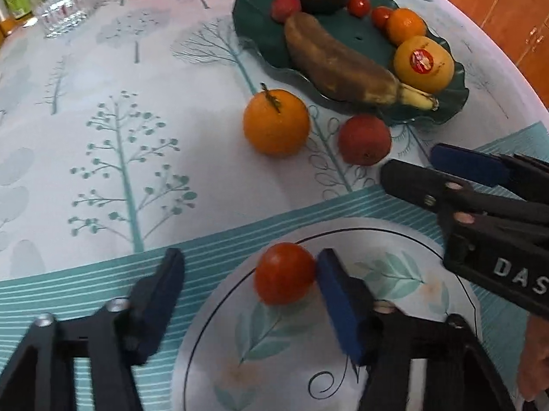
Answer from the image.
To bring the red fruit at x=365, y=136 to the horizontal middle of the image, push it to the left.
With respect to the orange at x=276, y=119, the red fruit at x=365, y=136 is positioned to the right in the frame.
